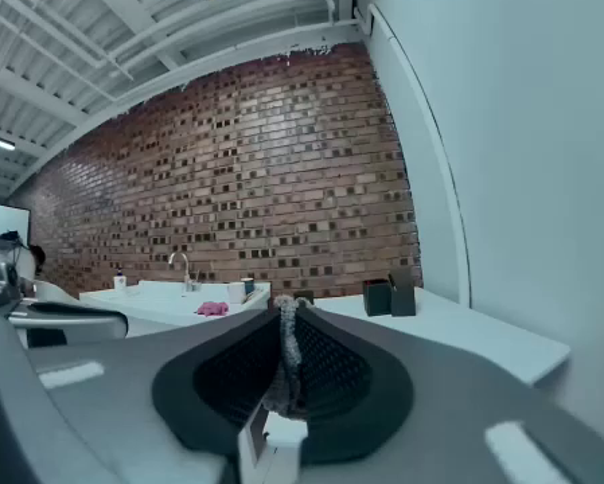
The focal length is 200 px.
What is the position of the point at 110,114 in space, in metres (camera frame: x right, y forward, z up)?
(-1.958, 1.319, 1.223)

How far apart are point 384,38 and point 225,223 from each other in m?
1.435

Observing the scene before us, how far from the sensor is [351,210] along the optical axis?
3.450ft

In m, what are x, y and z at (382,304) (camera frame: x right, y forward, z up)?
(0.279, 0.686, -0.221)

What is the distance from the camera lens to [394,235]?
1.019 metres

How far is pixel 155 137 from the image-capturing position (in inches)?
48.27

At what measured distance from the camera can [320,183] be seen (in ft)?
3.521

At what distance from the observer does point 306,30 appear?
3.085 ft

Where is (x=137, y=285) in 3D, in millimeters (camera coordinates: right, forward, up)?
(-1105, 1159, -334)

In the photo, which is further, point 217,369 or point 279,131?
point 279,131

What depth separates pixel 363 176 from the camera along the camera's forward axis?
3.414ft

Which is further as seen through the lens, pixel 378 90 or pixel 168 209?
pixel 168 209

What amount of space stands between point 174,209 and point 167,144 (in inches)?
20.32

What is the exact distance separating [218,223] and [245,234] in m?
0.187

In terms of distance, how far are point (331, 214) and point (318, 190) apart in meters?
0.152

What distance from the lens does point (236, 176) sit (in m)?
1.136

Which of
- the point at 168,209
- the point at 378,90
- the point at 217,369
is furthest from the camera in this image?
the point at 168,209

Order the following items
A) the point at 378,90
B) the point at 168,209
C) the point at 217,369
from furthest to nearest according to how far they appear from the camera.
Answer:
the point at 168,209 > the point at 378,90 > the point at 217,369

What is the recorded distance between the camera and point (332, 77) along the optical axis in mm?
1055

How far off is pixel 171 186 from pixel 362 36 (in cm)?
176.9

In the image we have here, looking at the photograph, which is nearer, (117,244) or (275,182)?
(275,182)

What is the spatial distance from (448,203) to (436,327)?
0.425 metres

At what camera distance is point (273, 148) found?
1106 millimetres
